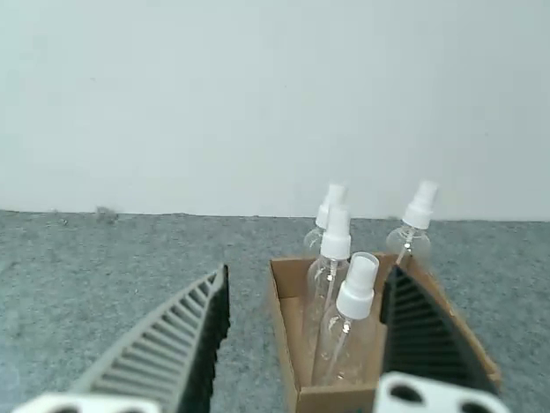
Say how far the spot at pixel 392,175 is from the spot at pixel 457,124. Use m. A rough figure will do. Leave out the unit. 0.10
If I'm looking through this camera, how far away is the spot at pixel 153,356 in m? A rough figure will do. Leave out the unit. 0.09
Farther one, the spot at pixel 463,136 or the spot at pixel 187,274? spot at pixel 463,136
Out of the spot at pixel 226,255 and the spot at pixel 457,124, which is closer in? spot at pixel 226,255
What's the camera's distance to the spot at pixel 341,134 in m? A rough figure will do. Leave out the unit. 0.52
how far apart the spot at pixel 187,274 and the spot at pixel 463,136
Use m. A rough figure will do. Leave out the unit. 0.38
